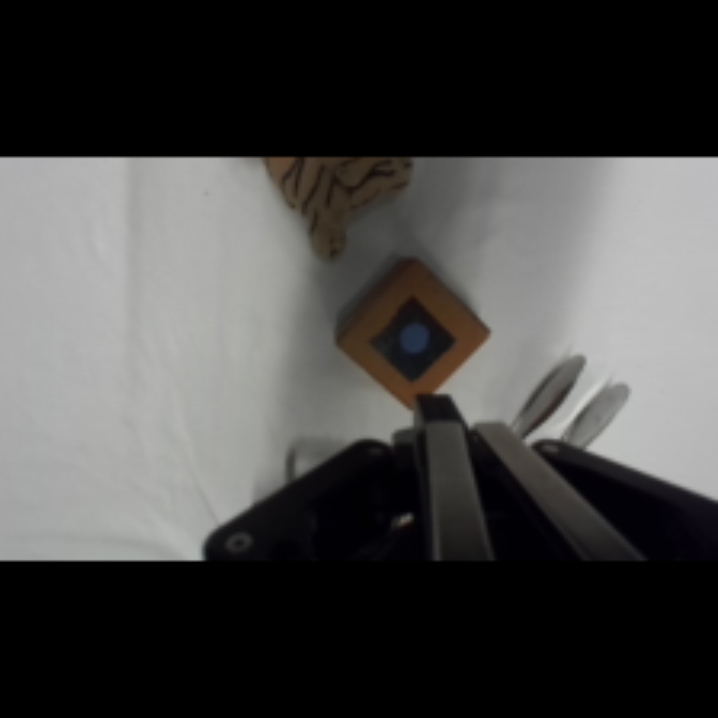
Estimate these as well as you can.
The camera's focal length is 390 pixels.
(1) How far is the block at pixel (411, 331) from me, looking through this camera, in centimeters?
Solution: I'd say 30 centimeters.
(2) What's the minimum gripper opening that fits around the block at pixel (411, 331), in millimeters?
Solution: roughly 90 millimeters
